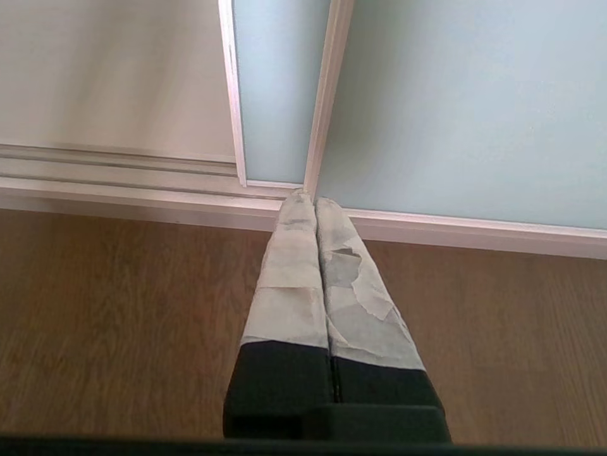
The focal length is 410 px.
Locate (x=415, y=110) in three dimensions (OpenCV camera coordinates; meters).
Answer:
(0.134, -0.141, 0.502)

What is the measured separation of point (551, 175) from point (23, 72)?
100.3cm

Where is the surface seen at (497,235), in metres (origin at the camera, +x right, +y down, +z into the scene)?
(0.364, 0.014, 0.793)

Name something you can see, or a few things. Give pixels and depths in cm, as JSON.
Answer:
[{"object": "wood floor", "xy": [57, 304], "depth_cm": 70.0}]

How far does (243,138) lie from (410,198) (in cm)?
29.0

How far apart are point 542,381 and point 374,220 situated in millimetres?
408

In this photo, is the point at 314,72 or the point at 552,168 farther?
the point at 552,168

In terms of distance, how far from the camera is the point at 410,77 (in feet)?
1.497

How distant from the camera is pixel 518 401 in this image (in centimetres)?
72.8

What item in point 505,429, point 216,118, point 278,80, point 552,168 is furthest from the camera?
point 216,118

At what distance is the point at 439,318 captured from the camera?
2.536 feet

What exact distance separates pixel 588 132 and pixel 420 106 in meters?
0.218

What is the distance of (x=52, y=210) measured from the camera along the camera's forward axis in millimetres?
767

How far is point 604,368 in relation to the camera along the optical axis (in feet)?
2.533

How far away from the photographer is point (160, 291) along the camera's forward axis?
0.731 m

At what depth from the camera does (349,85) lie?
468 mm

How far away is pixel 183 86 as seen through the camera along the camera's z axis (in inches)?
33.19

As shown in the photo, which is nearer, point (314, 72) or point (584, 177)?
point (314, 72)
